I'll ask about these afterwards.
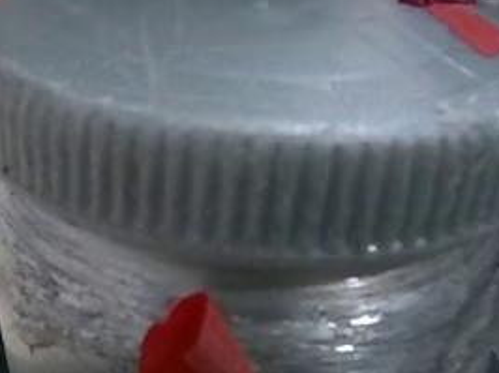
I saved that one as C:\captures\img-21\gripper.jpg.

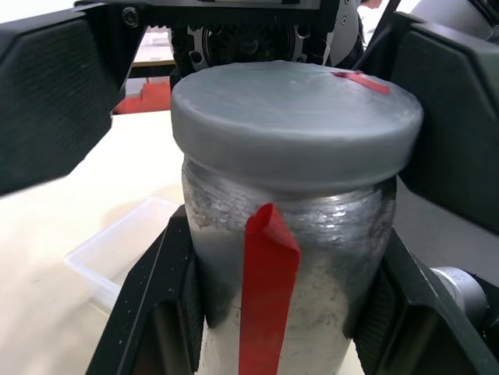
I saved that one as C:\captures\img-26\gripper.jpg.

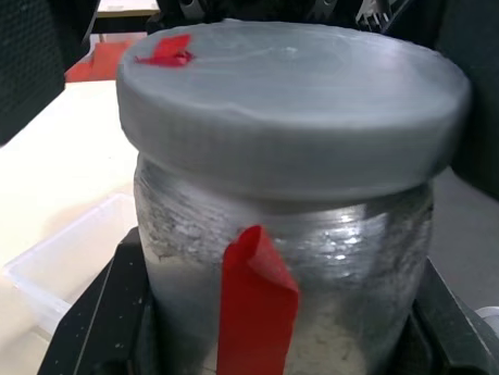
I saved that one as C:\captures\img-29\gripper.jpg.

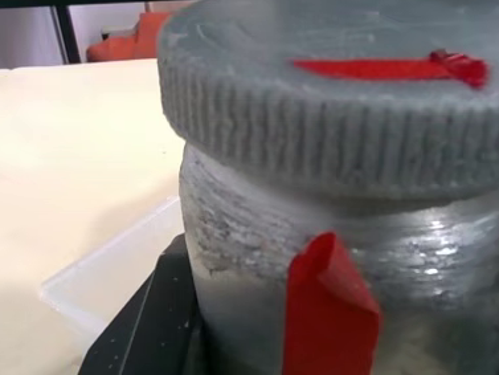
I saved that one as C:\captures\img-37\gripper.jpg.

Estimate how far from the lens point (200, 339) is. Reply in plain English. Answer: I'd say 2.6 in.
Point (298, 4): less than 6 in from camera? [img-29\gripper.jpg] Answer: Yes
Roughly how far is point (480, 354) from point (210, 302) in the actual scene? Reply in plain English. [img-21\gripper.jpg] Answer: The distance is about 1.0 in.
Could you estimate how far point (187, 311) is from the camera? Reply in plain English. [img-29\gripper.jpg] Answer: It's roughly 2.4 in from the lens.
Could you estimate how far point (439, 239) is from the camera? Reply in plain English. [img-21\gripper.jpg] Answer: Looks like 2.2 in.
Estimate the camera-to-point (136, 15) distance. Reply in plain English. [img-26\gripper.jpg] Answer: Roughly 3.1 in.
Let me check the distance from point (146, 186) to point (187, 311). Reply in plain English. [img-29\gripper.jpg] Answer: They're about 0.7 in apart.
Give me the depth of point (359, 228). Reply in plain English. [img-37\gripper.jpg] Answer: Estimated at 2.1 in.
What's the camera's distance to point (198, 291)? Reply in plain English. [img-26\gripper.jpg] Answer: Estimated at 2.7 in.
